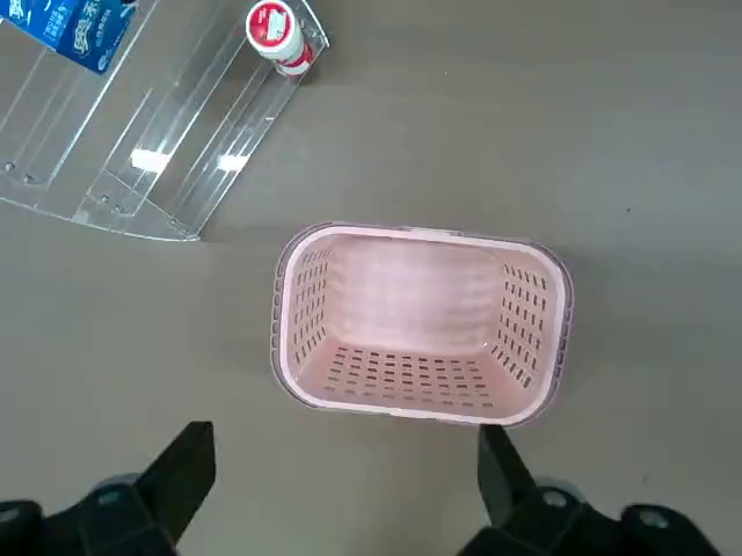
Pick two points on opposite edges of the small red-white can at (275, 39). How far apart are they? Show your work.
Actual size ≈ 5.1 cm
Edge pixels: (257, 48), (300, 27)
Size in pixels = √((300 − 257)² + (48 − 27)²) = 48 px
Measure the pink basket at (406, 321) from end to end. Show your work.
Actual size ≈ 29.8 cm
Edge pixels: (274, 308), (567, 338)
Size in pixels = √((567 − 274)² + (338 − 308)²) = 295 px
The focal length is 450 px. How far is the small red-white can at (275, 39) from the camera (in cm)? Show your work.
Distance from the camera = focal length × actual size ÷ size in pixels = 450 × 5.1 ÷ 48 = 47.8 cm
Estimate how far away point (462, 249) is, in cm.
60.7
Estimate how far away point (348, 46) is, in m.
0.579
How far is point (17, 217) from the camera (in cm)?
63.3
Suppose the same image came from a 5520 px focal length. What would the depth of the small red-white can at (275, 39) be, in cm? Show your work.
Distance from the camera = focal length × actual size ÷ size in pixels = 5520 × 5.1 ÷ 48 = 586.5 cm
